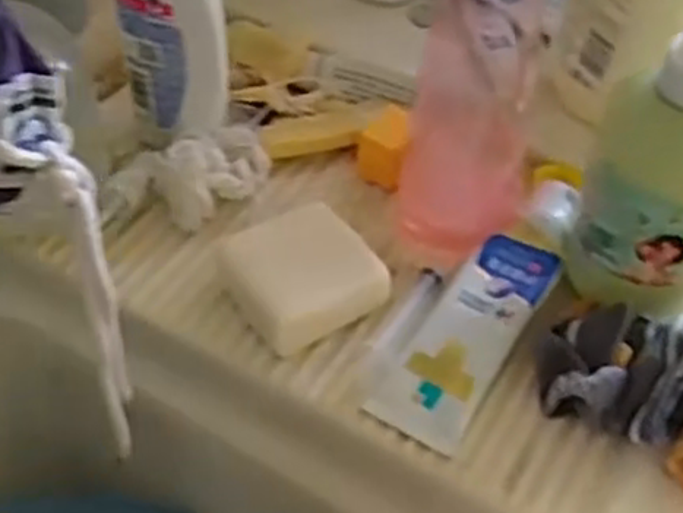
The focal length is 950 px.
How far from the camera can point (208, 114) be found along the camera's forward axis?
524 mm

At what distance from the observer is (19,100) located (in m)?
0.290

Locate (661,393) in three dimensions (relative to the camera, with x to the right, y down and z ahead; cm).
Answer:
(14.0, 6.0, 41.1)

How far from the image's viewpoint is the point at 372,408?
441mm

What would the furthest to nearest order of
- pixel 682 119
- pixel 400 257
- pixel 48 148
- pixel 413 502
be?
1. pixel 400 257
2. pixel 413 502
3. pixel 682 119
4. pixel 48 148

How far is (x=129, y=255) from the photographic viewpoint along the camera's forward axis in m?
0.504

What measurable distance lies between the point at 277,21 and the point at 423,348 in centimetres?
30.0

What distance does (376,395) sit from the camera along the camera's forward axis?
443 mm

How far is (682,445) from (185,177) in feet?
0.915

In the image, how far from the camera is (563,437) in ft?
1.437

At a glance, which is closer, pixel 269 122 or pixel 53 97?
pixel 53 97

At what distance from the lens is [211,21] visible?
0.486 m

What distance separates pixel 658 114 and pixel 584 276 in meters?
0.102

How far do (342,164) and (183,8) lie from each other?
0.131 m

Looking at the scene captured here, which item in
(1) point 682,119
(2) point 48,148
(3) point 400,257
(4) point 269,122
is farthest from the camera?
(4) point 269,122

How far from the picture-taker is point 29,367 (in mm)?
562

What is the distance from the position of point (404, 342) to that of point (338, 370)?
35mm

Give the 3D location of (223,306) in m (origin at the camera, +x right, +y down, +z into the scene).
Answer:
(-0.059, 0.025, 0.479)

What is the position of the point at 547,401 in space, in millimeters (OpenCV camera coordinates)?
(95, 67, 435)

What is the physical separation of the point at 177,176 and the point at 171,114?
0.045 metres

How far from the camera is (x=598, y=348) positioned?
1.403 ft

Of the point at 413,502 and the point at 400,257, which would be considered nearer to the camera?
the point at 413,502

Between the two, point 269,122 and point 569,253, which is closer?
point 569,253
